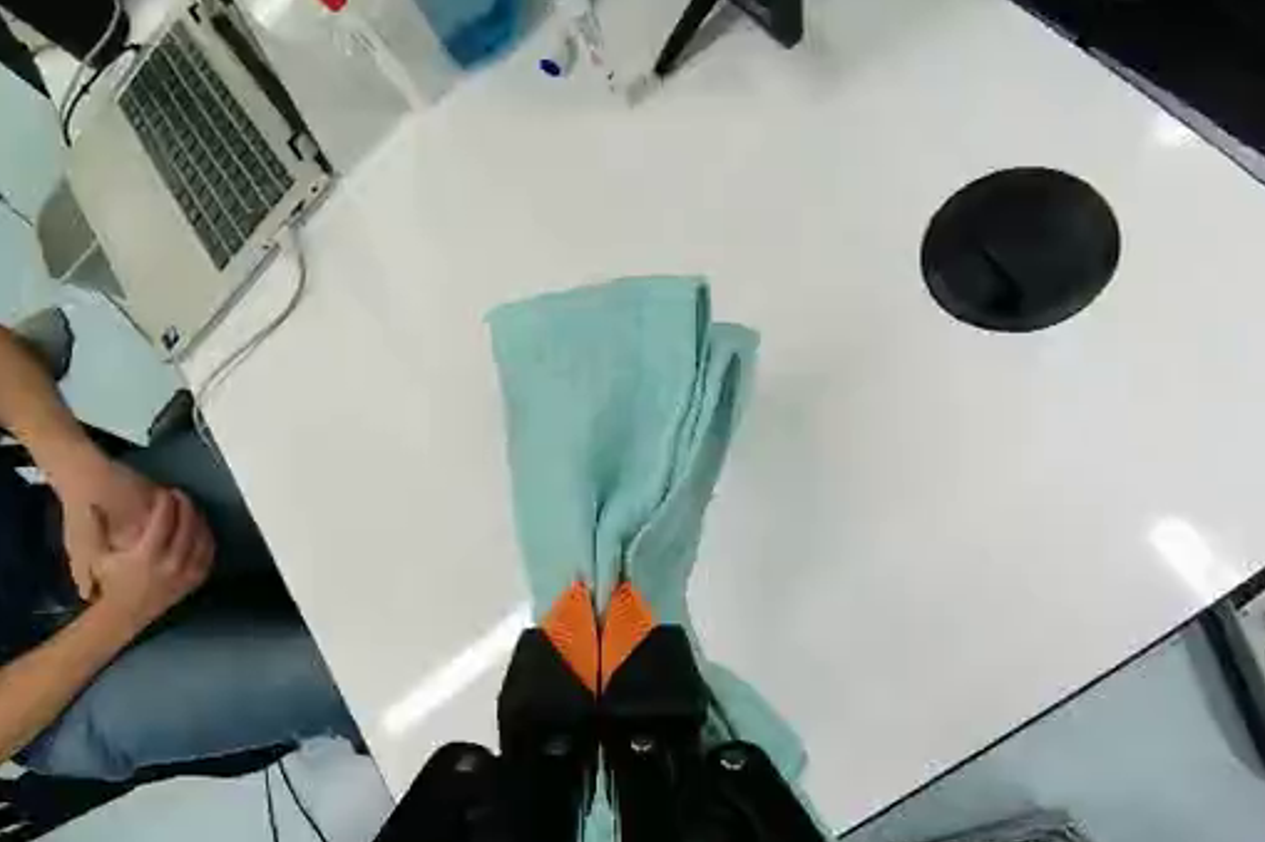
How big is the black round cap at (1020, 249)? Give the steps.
True size ≈ 9.0 cm
Opposite edges: (1020, 167), (1020, 331)
Apparent size = 331 - 167 = 164 px
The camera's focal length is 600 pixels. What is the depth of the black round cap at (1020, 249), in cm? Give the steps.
Depth = focal length · true size / apparent size = 600 · 9.0 / 164 = 32.9 cm
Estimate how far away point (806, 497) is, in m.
0.34
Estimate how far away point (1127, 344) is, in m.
0.29
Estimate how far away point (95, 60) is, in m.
0.61
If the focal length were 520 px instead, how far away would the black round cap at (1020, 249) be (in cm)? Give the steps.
Depth = focal length · true size / apparent size = 520 · 9.0 / 164 = 28.5 cm
